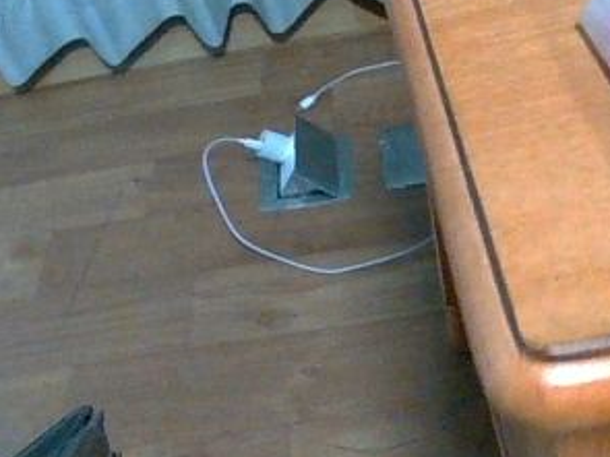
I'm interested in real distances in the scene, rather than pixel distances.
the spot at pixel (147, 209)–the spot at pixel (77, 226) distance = 95 mm
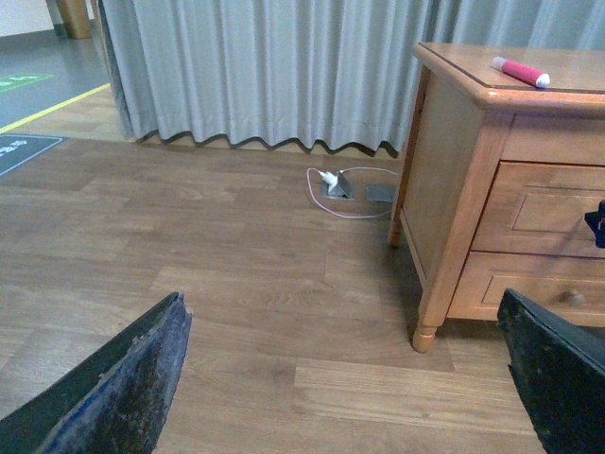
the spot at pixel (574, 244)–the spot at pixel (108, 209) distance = 1191 mm
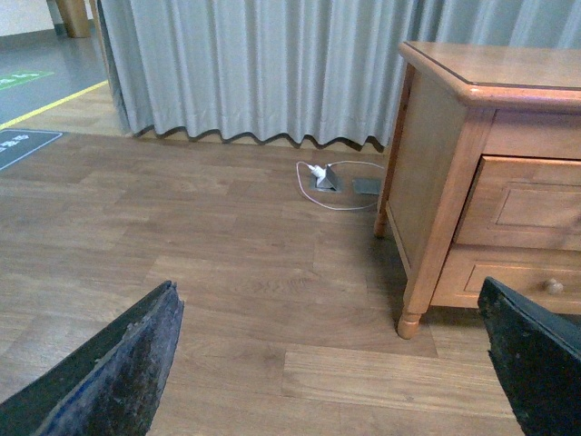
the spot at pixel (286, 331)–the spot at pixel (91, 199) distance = 825 mm
